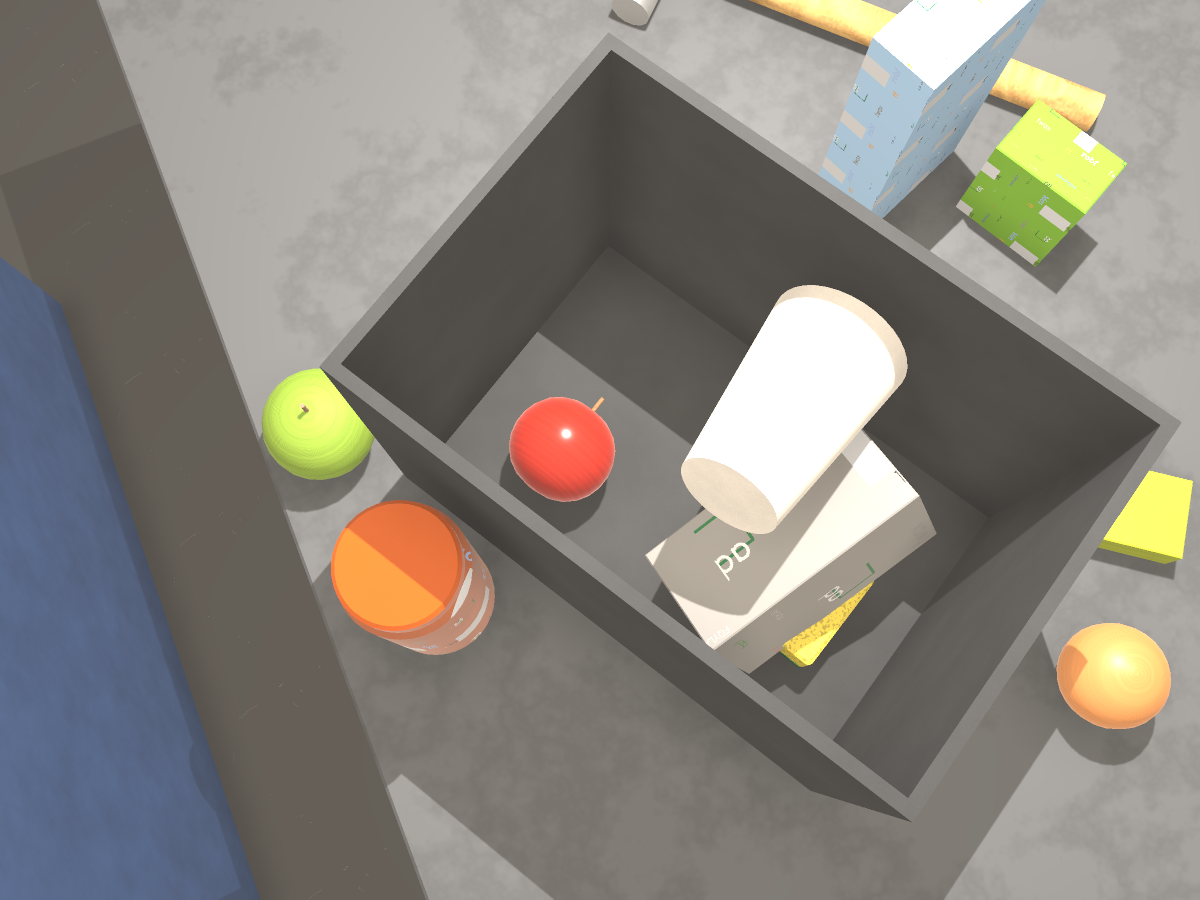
how wide would u say the box at pixel (1039, 182) is
2.4 inches

how wide would u say the cup is
2.4 inches

How much length does the cup have?
4.8 inches

What's the camera's distance to the box at pixel (1039, 182)?
25.9 inches

